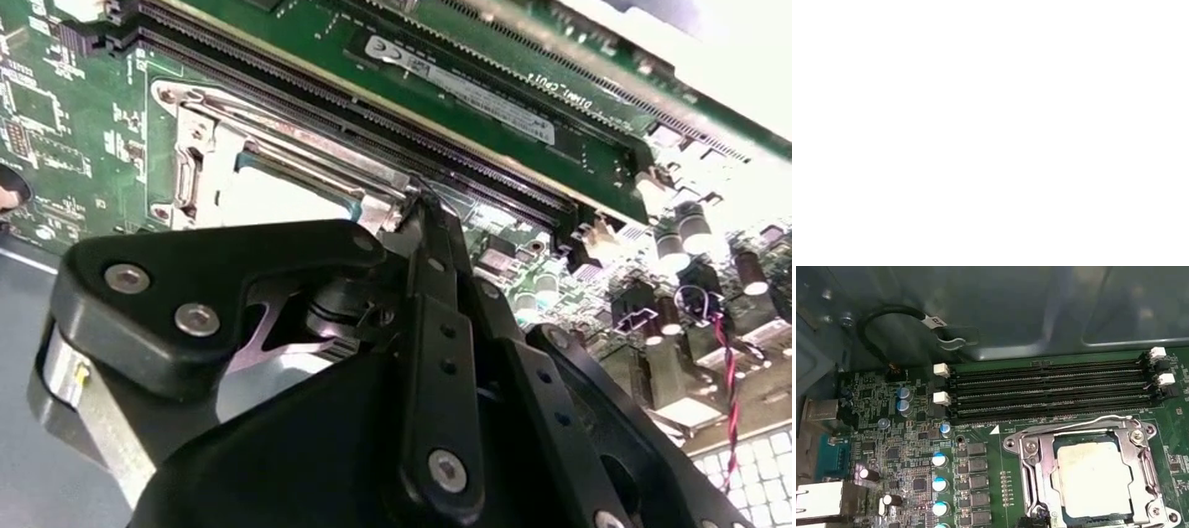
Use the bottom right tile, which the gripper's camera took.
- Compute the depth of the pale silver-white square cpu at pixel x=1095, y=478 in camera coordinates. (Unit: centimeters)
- Maybe 17.4 cm.
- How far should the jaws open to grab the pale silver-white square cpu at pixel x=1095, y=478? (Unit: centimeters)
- Close to 4.9 cm.
